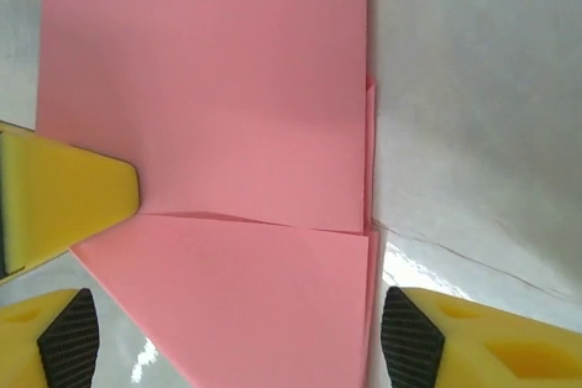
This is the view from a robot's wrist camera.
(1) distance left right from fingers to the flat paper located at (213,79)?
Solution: Left: 0.7 centimetres
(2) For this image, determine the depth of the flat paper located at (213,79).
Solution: 14.9 centimetres
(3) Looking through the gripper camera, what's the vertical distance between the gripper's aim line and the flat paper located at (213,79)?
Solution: Up: 2.1 centimetres
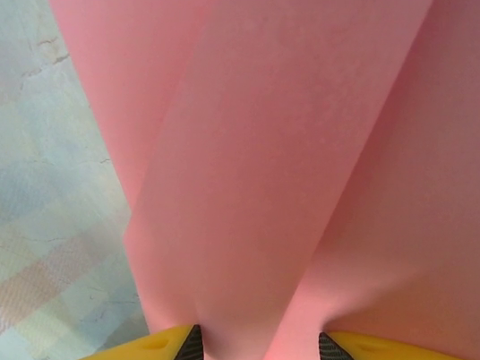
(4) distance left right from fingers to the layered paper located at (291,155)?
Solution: Right: 0.4 centimetres
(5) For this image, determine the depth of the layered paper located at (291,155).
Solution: 6.0 centimetres
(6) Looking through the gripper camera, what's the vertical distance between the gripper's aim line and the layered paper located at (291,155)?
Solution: Up: 5.4 centimetres
